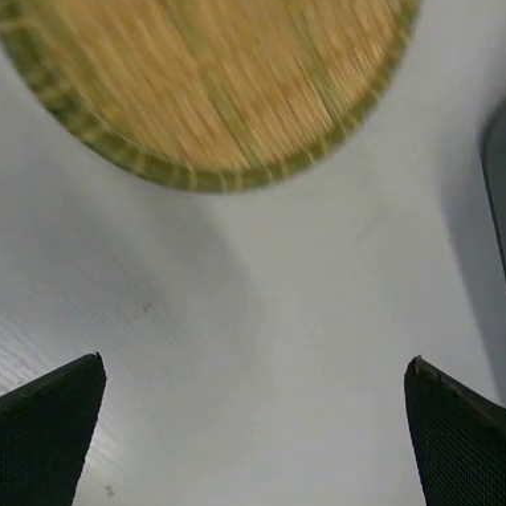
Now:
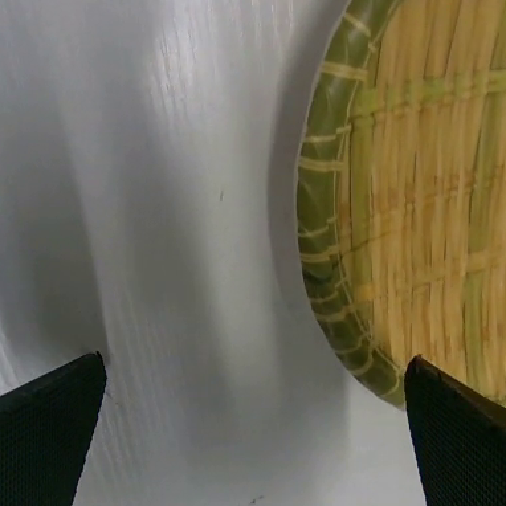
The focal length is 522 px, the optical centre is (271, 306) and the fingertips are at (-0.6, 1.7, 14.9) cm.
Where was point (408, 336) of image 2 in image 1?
[173, 135]
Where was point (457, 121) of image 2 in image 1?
out of view
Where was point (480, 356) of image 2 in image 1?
[246, 133]
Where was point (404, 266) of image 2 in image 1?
[138, 82]
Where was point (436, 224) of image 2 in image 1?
[147, 40]
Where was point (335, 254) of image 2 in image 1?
[69, 90]
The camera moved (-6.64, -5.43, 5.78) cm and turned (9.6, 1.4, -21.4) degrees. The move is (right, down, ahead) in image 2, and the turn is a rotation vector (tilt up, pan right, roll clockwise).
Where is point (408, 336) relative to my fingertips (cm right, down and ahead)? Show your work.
Same point in image 1: (173, 135)
Lens distortion: small
Without the rotation = (173, 135) rotated by (-9.6, -1.4, 21.4) degrees = (215, 200)
Disparity in x = 215 - 408 = -193 px
Pixels from centre = 215 - 271 = -56 px
Depth = (focal length · move right - pixels from centre · move ahead) / disparity = (522 · (-6.64) - (-56) · 5.78) / (-193) = (-3466.08 - (-323.68)) / (-193) = -3142.4 / (-193) = 16.3 cm
Right of the camera = (x - centre x) · depth / focal length = (408 - 271) · 16.3 / 522 = 4.3 cm
Down from the camera = (y - centre y) · depth / focal length = (336 - 306) · 16.3 / 522 = 0.9 cm
From the fingertips = (right, down, depth) - fingertips = (4.3, 0.9, 16.3) - (-0.6, 1.7, 14.9) = (4.9, -0.8, 1.4) cm
Between the fingers? maybe
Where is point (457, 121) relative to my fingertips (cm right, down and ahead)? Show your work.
Same point in image 1: out of view, so can't triangulate
Estimated depth ≈ 14.1 cm
Right of the camera = (x - centre x) · depth / focal length = (457 - 271) · 14.1 / 522 = 5.0 cm
Down from the camera = (y - centre y) · depth / focal length = (121 - 306) · 14.1 / 522 = -5.0 cm
From the fingertips = (right, down, depth) - fingertips = (5.0, -5.0, 14.1) - (-0.6, 1.7, 14.9) = (5.6, -6.7, -0.8) cm
Between the fingers? no
